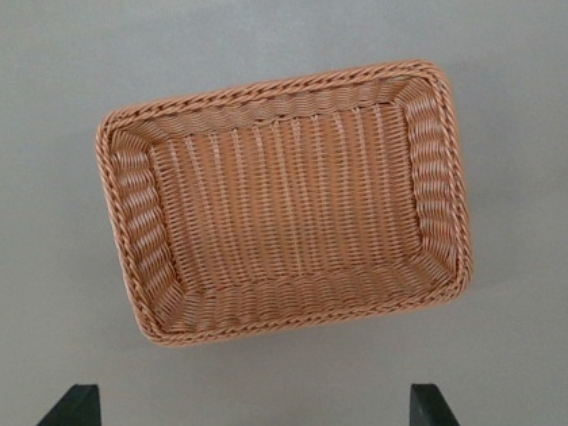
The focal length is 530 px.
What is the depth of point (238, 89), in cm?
48.8
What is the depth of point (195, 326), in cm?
54.1
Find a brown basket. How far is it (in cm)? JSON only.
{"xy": [295, 202], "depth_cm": 56.4}
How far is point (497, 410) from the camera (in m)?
0.611
